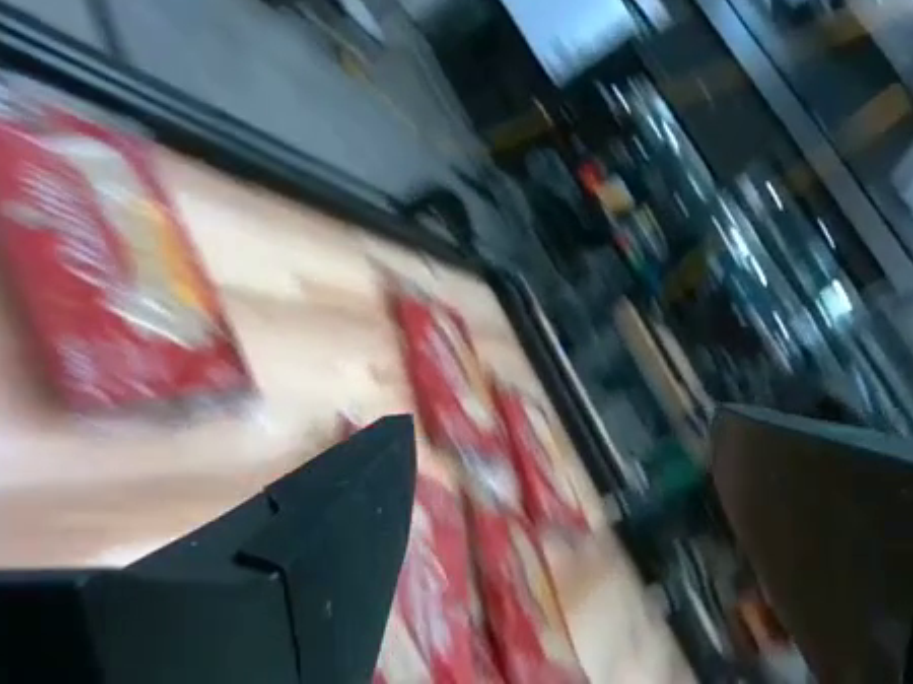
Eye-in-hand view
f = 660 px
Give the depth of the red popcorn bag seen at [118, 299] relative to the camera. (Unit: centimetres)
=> 25.7
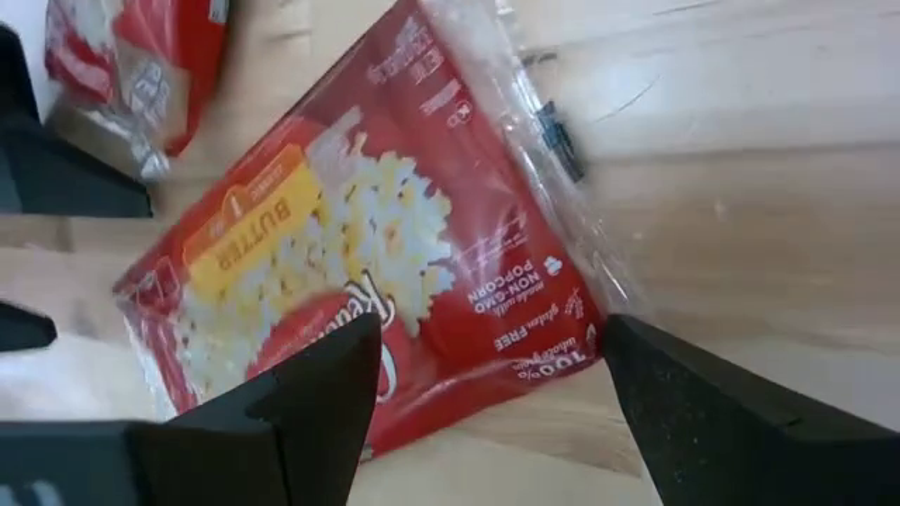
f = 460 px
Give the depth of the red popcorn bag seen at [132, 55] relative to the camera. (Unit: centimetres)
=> 15.2
